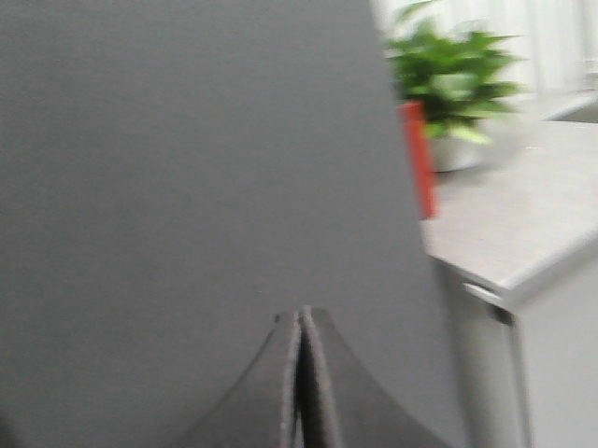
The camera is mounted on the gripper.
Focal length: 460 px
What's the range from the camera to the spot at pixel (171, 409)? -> approx. 17.7 in
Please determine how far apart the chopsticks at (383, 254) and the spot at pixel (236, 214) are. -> This photo doesn't show any chopsticks.
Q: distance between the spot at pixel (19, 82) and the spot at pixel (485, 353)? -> approx. 28.9 in
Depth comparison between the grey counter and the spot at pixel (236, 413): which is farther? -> the grey counter
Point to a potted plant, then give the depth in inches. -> (449, 75), 36.2 in
